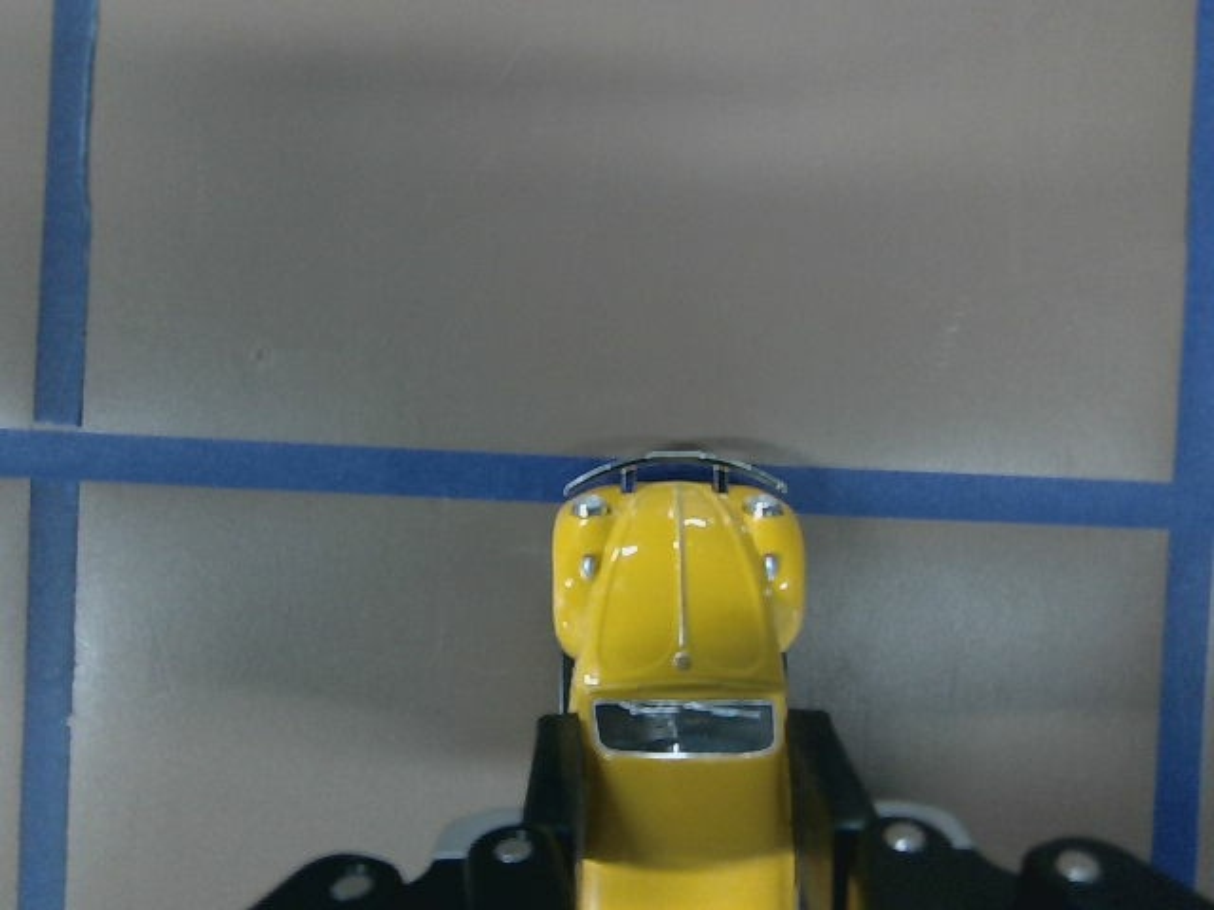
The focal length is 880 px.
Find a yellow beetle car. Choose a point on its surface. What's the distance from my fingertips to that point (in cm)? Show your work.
Where the fingertips would meet: pixel (680, 773), depth ≈ 16.0 cm
Yellow beetle car: pixel (676, 567), depth ≈ 15.2 cm
Forward = object depth − fingertip depth = 15.2 − 16.0 = -0.8 cm
Right of the fingertips ≈ -0.1 cm
Down from the fingertips ≈ -3.9 cm
Distance = √(forward² + right² + down²) = √((-0.8)² + (-0.1)² + (-3.9)²) = 4.0 cm
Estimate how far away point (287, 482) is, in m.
0.184
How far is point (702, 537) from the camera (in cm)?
15.3
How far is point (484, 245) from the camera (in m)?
0.185
